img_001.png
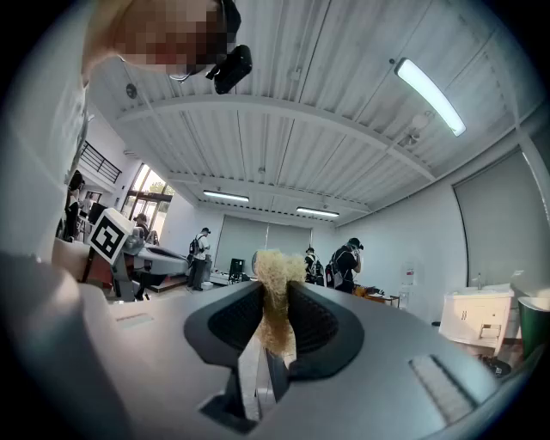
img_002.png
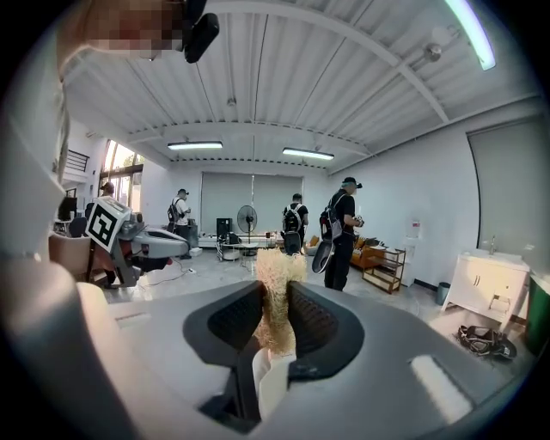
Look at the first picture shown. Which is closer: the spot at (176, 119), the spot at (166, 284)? the spot at (176, 119)
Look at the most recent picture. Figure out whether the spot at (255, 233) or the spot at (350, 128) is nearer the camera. the spot at (350, 128)
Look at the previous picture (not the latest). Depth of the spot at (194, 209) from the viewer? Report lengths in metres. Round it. ~4.4 meters
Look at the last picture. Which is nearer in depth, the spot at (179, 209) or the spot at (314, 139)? the spot at (314, 139)
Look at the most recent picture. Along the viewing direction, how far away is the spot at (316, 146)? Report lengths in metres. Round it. ~2.8 meters
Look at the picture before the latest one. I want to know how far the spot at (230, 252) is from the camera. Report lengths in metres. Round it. ~4.3 meters
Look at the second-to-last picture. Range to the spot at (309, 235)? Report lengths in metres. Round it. ~4.7 meters
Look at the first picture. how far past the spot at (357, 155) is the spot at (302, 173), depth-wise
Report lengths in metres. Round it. ~0.7 meters
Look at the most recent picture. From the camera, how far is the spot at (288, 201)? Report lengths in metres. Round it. ~4.2 meters
